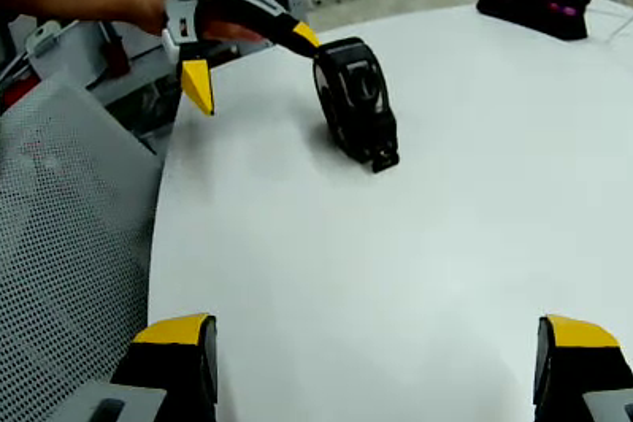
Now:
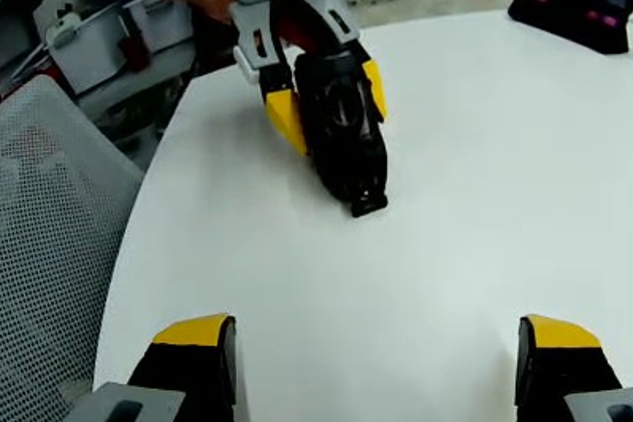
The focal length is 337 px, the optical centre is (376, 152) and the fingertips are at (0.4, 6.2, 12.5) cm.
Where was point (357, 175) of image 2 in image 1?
[374, 139]
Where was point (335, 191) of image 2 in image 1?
[354, 156]
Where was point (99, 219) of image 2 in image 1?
[121, 207]
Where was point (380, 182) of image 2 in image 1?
[393, 145]
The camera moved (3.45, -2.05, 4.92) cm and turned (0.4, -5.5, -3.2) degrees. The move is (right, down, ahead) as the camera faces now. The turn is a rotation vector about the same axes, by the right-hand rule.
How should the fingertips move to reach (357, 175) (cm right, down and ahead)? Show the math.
In image 1: (374, 139)
Lens distortion: small
Corrected for the turn = (374, 139) rotated by (-0.4, 5.5, 3.2) degrees = (407, 142)
Shift in x = 407 − 357 = 50 px
Pixels from centre = 407 − 376 = 31 px
Depth = (focal length × move right − pixels from centre × move ahead) ÷ shift = (337 × 3.45 − 31 × 4.92) ÷ 50 = (1162.65 − 152.52) ÷ 50 = 1010.13 ÷ 50 = 20.2 cm
Right of the camera = (x − centre x) × depth ÷ focal length = (357 − 376) × 20.2 ÷ 337 = -1.1 cm
Down from the camera = (y − centre y) × depth ÷ focal length = (175 − 152) × 20.2 ÷ 337 = 1.4 cm
From the fingertips = (right, down, depth) − fingertips = (-1.1, 1.4, 20.2) − (0.4, 6.2, 12.5) = (-1.5, -4.8, 7.7) cm
If I closed now, would that point be between the fingertips? no
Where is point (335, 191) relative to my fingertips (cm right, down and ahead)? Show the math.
In image 1: (354, 156)
Lens distortion: small
Corrected for the turn = (354, 156) rotated by (-0.4, 5.5, 3.2) degrees = (386, 158)
Shift in x = 386 − 335 = 51 px
Pixels from centre = 386 − 376 = 10 px
Depth = (focal length × move right − pixels from centre × move ahead) ÷ shift = (337 × 3.45 − 10 × 4.92) ÷ 51 = (1162.65 − 49.2) ÷ 51 = 1113.45 ÷ 51 = 21.8 cm
Right of the camera = (x − centre x) × depth ÷ focal length = (335 − 376) × 21.8 ÷ 337 = -2.7 cm
Down from the camera = (y − centre y) × depth ÷ focal length = (191 − 152) × 21.8 ÷ 337 = 2.5 cm
From the fingertips = (right, down, depth) − fingertips = (-2.7, 2.5, 21.8) − (0.4, 6.2, 12.5) = (-3.1, -3.7, 9.3) cm
If I closed now, would that point be between the fingertips? no
